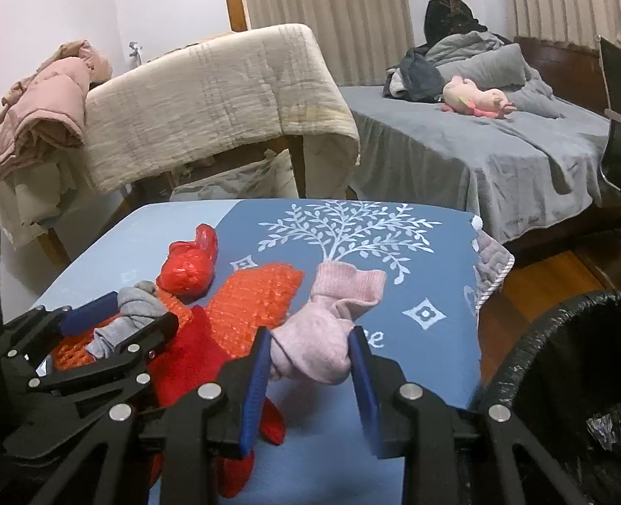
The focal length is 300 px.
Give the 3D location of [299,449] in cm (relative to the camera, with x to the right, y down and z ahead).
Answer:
(-0.7, 11.8, 15.3)

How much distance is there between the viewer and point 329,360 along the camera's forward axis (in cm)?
11.3

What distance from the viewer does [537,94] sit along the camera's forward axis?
3.402 ft

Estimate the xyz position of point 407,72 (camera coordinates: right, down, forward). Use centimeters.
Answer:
(52.6, -98.6, 135.5)

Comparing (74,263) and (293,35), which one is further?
(293,35)

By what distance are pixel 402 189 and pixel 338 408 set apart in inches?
38.27

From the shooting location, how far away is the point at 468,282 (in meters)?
0.250

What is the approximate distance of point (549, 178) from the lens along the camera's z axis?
69.1 cm

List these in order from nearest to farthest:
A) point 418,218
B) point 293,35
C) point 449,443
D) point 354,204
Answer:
point 449,443 → point 418,218 → point 354,204 → point 293,35

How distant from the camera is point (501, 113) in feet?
2.820

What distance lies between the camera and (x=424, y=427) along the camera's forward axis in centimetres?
6.0

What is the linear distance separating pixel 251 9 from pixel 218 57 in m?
2.043

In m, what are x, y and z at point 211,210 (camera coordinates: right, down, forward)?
(-0.151, -0.065, 0.439)

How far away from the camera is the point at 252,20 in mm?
1875

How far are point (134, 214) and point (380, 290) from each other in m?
0.528

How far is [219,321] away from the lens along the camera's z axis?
0.181 metres

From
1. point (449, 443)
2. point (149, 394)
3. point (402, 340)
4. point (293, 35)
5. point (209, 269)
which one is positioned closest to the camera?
point (449, 443)

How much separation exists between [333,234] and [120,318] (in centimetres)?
23.4

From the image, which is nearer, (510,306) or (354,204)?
(354,204)

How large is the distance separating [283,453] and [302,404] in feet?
0.120

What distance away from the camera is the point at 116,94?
51.8 cm

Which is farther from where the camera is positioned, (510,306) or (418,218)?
(510,306)

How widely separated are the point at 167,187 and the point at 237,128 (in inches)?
67.38
